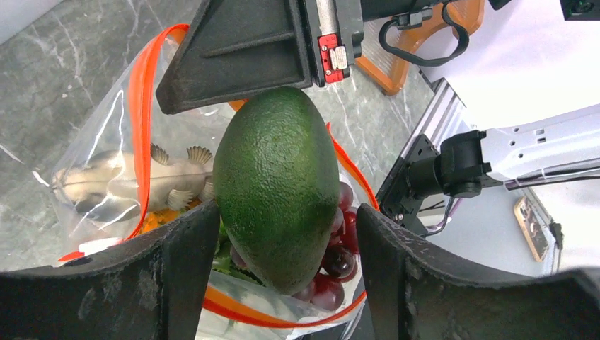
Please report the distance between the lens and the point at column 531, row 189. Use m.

Roughly 0.790 m.

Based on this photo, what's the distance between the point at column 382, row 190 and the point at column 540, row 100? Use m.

About 0.406 m apart.

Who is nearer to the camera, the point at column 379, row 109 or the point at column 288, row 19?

The point at column 288, row 19, I think.

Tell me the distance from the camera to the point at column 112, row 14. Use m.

Its depth is about 0.342 m.

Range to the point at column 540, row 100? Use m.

Close to 0.609 m.

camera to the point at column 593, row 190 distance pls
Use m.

0.795 m or so.

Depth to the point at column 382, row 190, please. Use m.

It's roughly 0.500 m from the lens.

